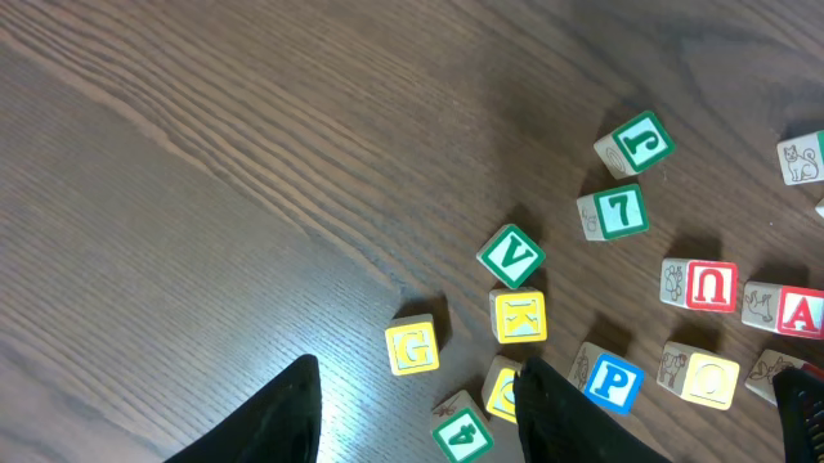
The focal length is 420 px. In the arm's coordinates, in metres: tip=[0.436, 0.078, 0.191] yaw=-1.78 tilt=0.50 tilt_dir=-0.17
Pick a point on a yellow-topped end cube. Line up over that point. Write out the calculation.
Yellow-topped end cube: pixel (410, 332)
Where the gripper would land: (418, 294)
Offset right in the picture ≈ -0.005 m
Offset up in the picture ≈ -0.021 m
Picture right, in the arm's axes = (cos(yaw), sin(yaw)) = (cos(-1.78), sin(-1.78)) = (-0.208, -0.978)
Picture up, in the arm's axes = (-sin(yaw), cos(yaw)) = (0.978, -0.208)
Move = offset right × picture right + offset up × picture up = -0.005 × (-0.208, -0.978) + (-0.021) × (0.978, -0.208) = (-0.019, 0.009) m
New position = tip + move = (0.436, 0.078) + (-0.019, 0.009) = (0.417, 0.087) m
Distance to move = √((-0.019)² + 0.009²) = 0.021 m
Already lined up (within 0.02 m)? 0.021 ≥ 0.02, so no
